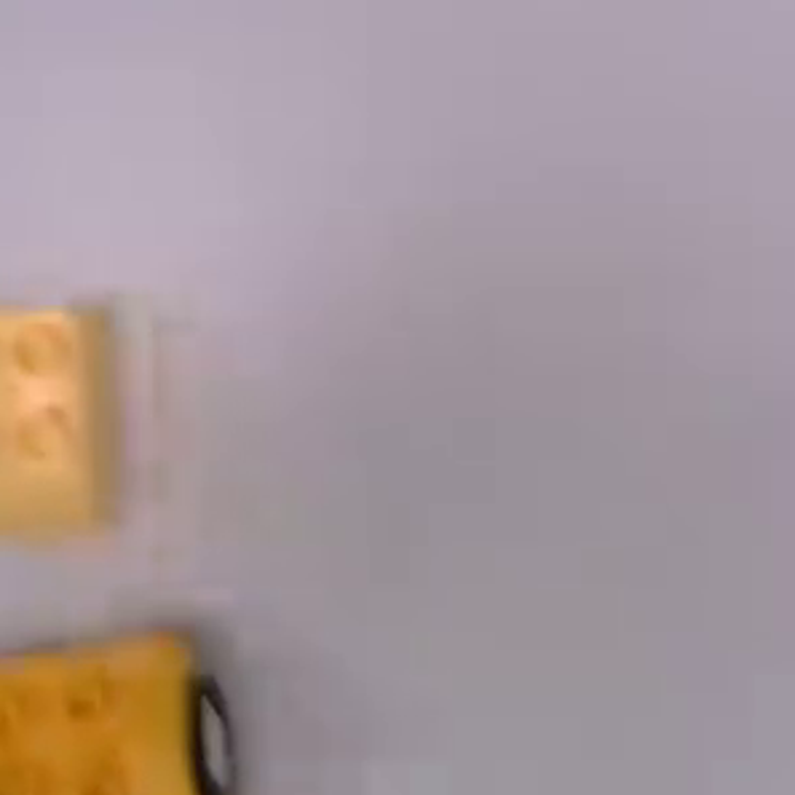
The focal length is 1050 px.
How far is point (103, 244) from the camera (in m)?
0.203
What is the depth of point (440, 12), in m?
0.200
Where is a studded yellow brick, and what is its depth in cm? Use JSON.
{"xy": [22, 421], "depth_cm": 18.3}
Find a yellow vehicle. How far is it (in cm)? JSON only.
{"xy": [68, 777], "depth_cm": 18.0}
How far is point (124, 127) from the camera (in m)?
0.202
